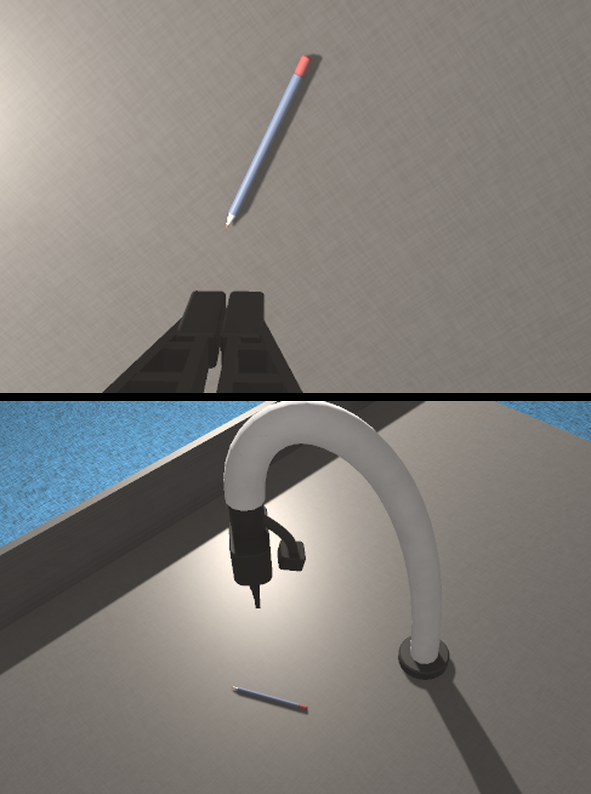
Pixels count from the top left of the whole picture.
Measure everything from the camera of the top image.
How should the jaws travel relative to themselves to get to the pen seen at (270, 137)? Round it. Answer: 1 centimeter right; 1 centimeter up; 24 centimeters forward.
